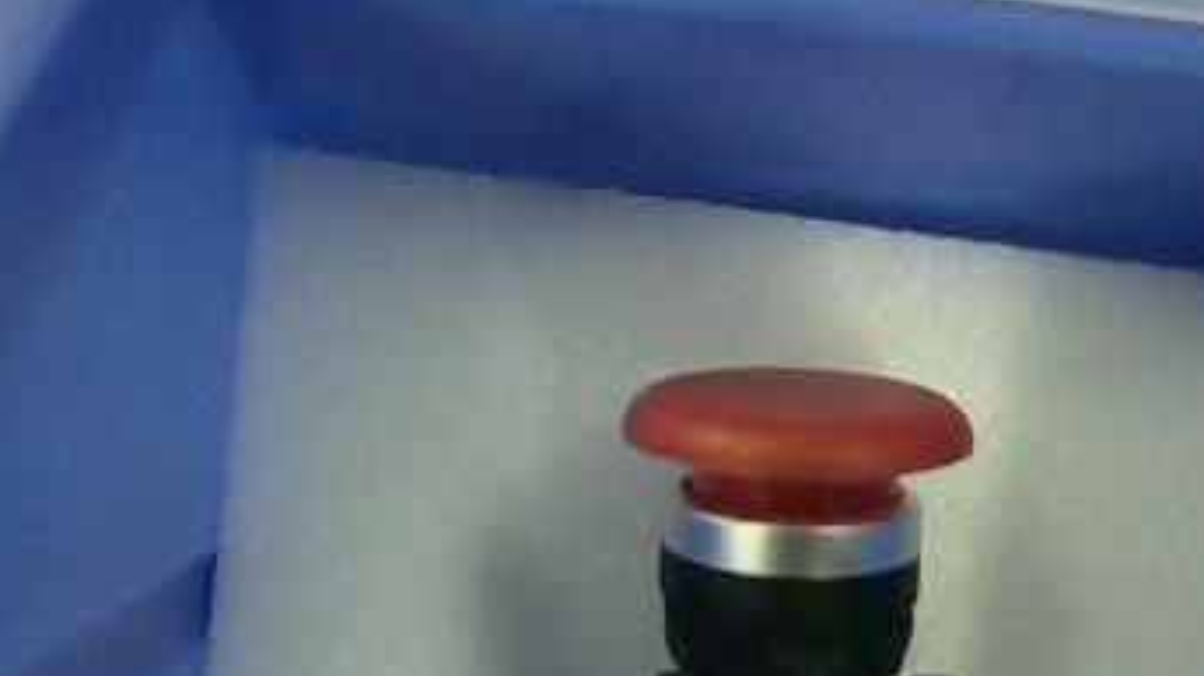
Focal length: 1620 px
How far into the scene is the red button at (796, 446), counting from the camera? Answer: about 170 mm
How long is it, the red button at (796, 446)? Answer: about 37 mm
